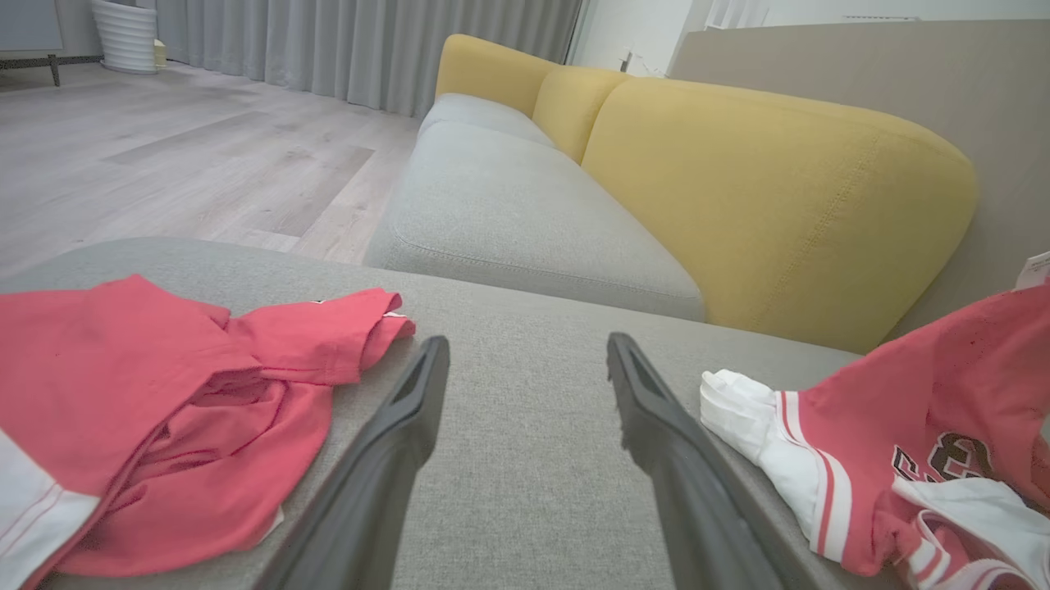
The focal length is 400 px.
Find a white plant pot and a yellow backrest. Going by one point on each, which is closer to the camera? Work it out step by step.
White plant pot: at (125, 23), depth ≈ 215.0 cm
Yellow backrest: at (804, 197), depth ≈ 58.8 cm
Compare the depths: 58.8 < 215.0
Closer to the camera: yellow backrest
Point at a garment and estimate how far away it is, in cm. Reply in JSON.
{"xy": [166, 398], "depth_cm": 16.0}
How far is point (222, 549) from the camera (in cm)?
14.6
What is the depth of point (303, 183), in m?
1.491
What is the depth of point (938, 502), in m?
0.267
